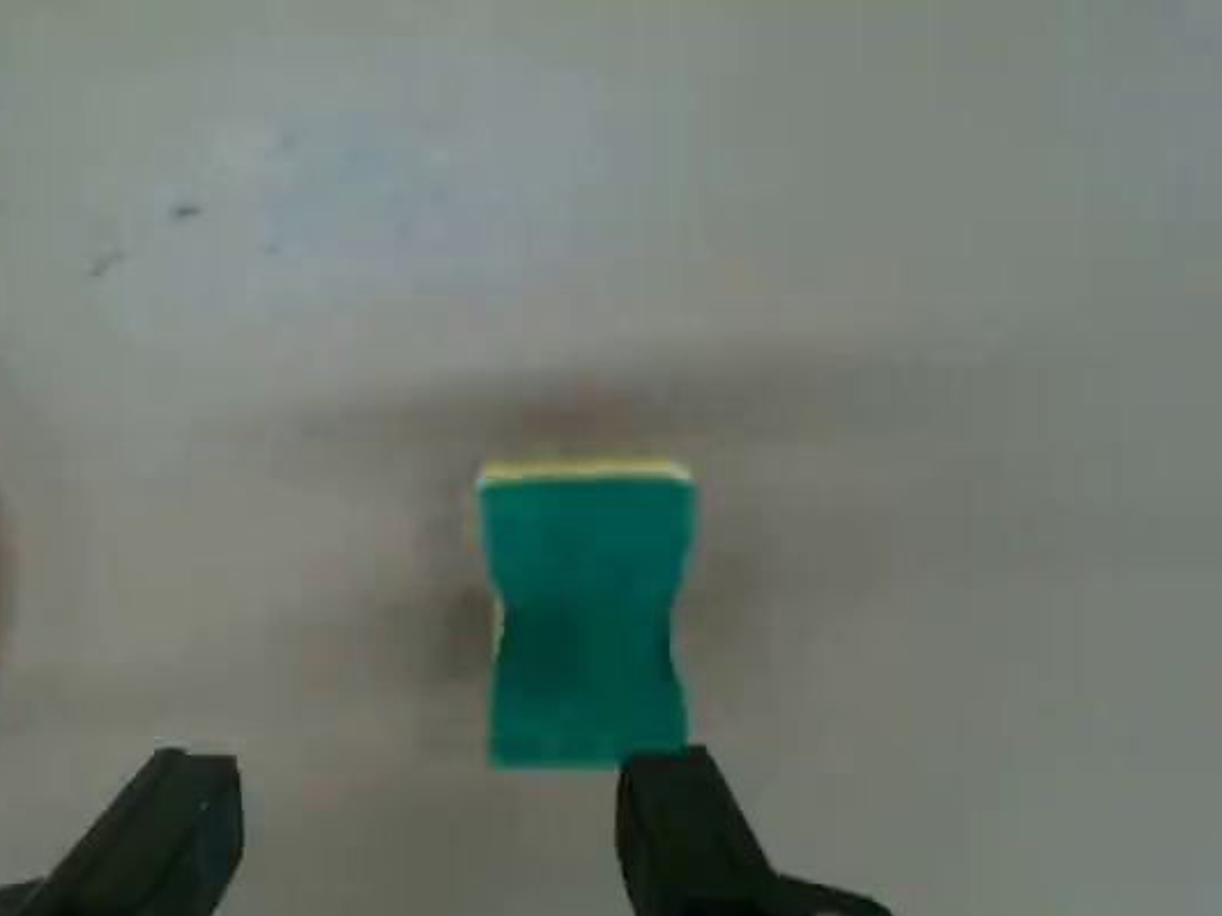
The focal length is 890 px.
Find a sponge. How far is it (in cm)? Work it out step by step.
Location: (585, 537)
Edge pixels: (586, 463), (586, 765)
Apparent span = 765 - 463 = 302 px
Real span ≈ 10.4 cm
Distance from the camera = focal length · real span / apparent span = 890 · 10.4 / 302 = 30.6 cm
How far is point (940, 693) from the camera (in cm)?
32.1
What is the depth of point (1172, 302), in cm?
29.2
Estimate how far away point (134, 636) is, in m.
0.32
